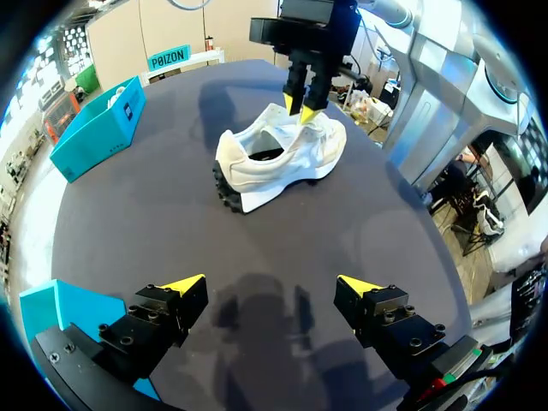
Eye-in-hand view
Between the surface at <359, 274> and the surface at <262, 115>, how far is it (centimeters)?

29 cm

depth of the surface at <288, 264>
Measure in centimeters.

25 cm

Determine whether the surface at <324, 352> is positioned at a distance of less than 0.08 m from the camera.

Nope

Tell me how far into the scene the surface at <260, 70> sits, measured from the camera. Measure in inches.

26 in

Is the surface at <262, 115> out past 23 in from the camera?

Nope

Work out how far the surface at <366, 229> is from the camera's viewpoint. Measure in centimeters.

29 cm

